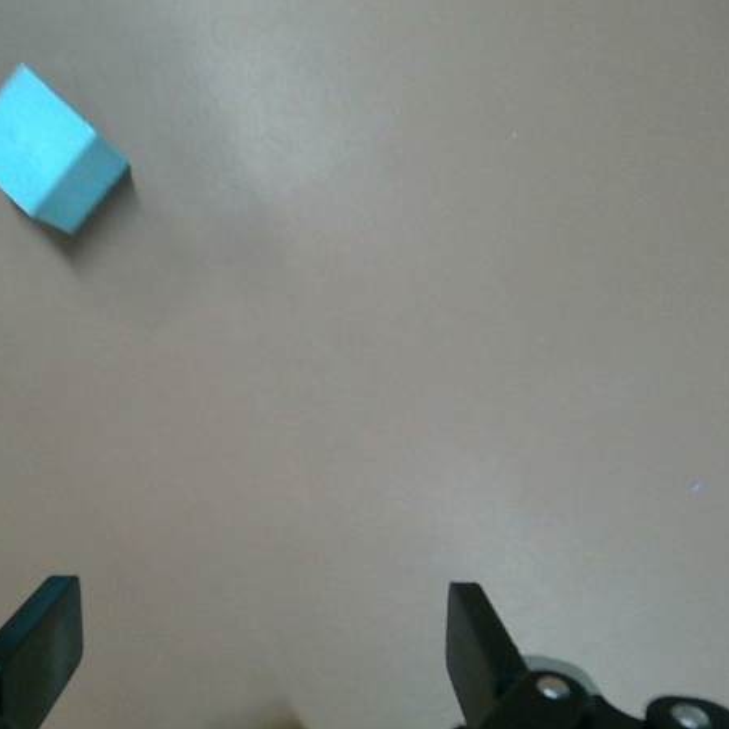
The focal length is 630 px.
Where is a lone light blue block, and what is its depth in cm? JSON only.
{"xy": [39, 152], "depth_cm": 35.0}
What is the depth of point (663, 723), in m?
0.094
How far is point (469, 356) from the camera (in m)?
0.409
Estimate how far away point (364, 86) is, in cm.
40.1
